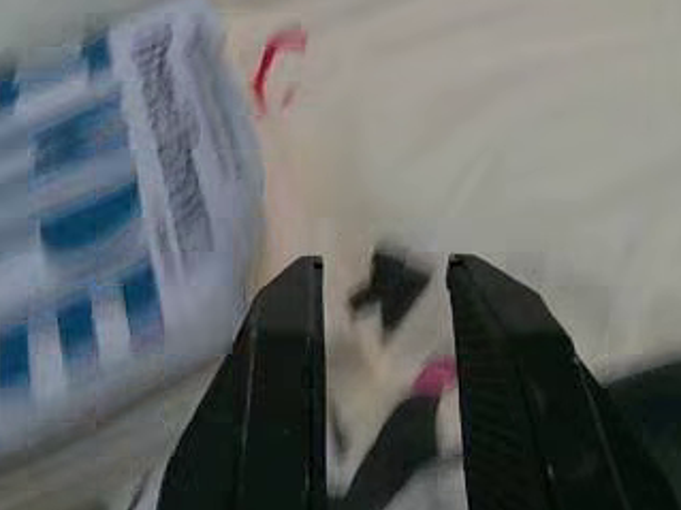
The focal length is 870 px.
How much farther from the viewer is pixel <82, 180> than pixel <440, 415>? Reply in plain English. Approximately 0.045 m.
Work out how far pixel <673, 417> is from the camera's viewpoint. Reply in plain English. Depth: 0.149 m.
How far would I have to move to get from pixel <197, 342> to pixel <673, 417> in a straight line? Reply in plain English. Roughly 0.086 m.
